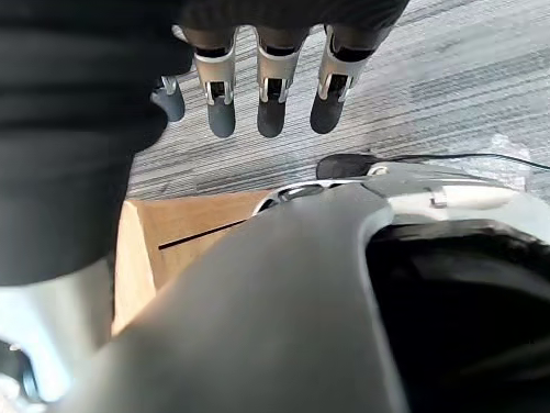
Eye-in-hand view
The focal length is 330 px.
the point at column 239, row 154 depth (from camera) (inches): 28.8
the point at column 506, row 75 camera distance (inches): 23.7
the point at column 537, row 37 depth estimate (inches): 23.1
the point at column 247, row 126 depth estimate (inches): 28.4
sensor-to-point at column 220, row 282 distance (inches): 3.4
